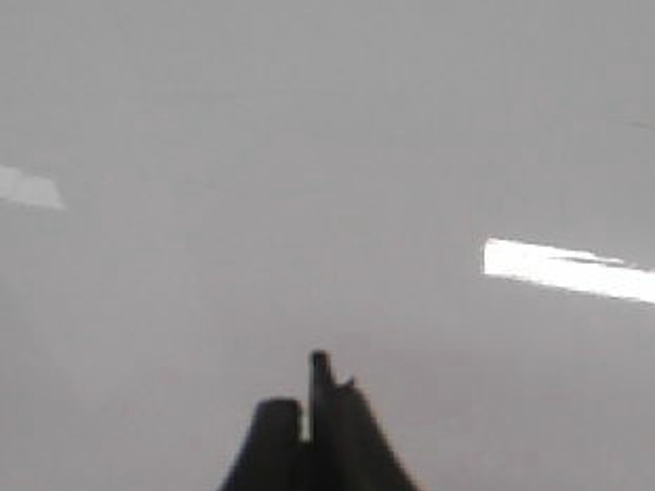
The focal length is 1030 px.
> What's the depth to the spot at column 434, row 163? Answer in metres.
Close to 0.386 m.
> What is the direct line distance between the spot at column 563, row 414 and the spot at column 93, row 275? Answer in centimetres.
Approximately 18.7 cm.
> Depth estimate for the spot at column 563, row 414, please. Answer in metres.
It's roughly 0.367 m from the lens.
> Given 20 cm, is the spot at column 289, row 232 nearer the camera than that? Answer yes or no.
No.
